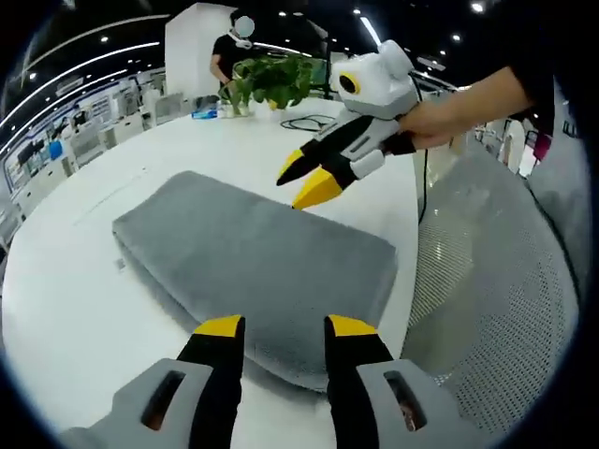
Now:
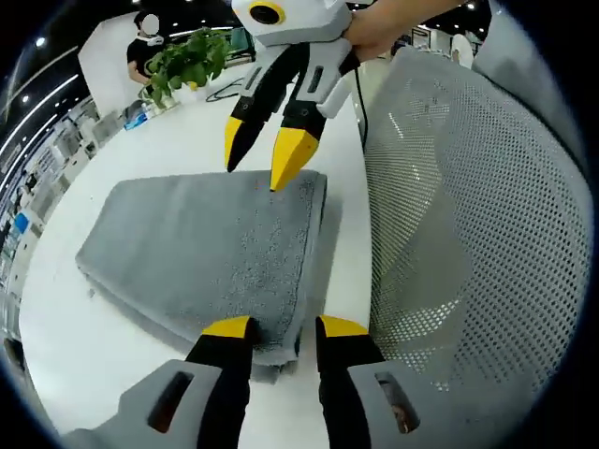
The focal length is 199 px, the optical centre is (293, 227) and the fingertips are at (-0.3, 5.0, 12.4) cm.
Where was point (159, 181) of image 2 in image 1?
[231, 189]
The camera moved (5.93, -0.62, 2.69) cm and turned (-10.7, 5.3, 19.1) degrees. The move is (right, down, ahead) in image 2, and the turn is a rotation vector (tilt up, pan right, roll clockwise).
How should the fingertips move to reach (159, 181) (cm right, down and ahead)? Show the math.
Match in image 1: (231, 189)
Lens distortion: too large to triangulate
Estimated depth ≈ 21.6 cm
Right of the camera ≈ -17.7 cm
Down from the camera ≈ -6.2 cm
Offset = (right, down, depth) − fingertips = (-17.7, -6.2, 21.6) − (-0.3, 5.0, 12.4) = (-17.4, -11.2, 9.2) cm
Would closing now pinch that exact spot? no
